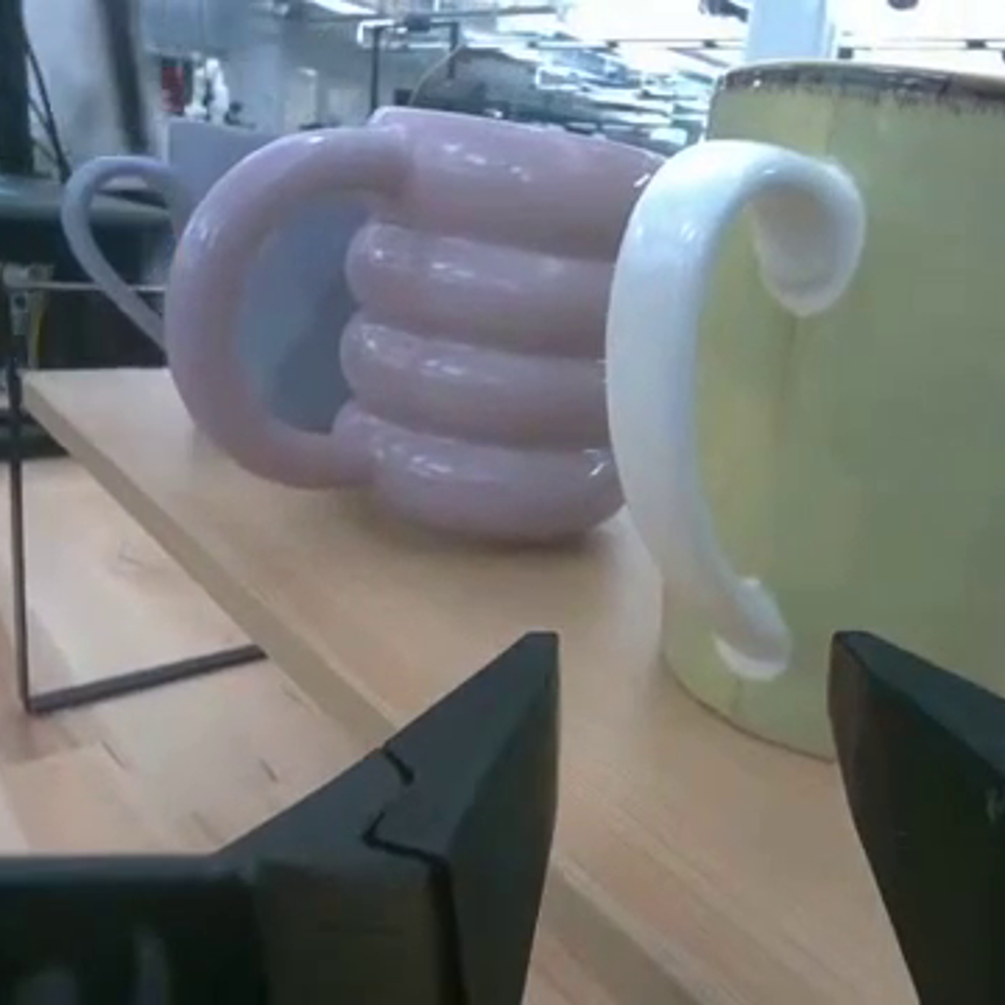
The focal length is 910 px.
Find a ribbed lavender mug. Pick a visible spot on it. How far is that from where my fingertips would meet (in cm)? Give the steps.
Where the fingertips would meet: at (697, 661), depth ≈ 10.9 cm
Ribbed lavender mug: at (470, 434), depth ≈ 23.1 cm
Forward = object depth - fingertip depth = 23.1 - 10.9 = 12.2 cm
Right of the fingertips ≈ -4.6 cm
Down from the fingertips ≈ -3.7 cm
Distance = √(forward² + right² + down²) = √(12.2² + (-4.6)² + (-3.7)²) = 13.6 cm
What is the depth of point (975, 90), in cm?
12.6
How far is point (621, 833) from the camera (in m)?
0.146
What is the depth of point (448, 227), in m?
0.215
